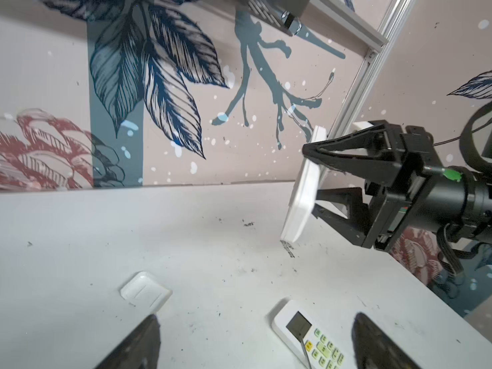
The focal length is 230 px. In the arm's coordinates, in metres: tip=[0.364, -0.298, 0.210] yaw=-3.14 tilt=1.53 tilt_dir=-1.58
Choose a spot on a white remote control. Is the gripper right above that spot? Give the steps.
White remote control: at (332, 362)
Spot straight below the gripper: below the picture
Offset right in the picture ≈ 0.164 m
Offset up in the picture ≈ 0.092 m
Picture right, in the arm's axes = (cos(yaw), sin(yaw)) = (cos(-3.14), sin(-3.14)) = (-1.000, -0.002)
Picture up, in the arm's axes = (-sin(yaw), cos(yaw)) = (0.002, -1.000)
Move = offset right × picture right + offset up × picture up = 0.164 × (-1.000, -0.002) + 0.092 × (0.002, -1.000) = (-0.164, -0.092) m
New position = tip + move = (0.364, -0.298) + (-0.164, -0.092) = (0.200, -0.390) m
Distance to move = √((-0.164)² + (-0.092)²) = 0.188 m
Lined up (within 0.02 m)? 0.188 ≥ 0.02, so no
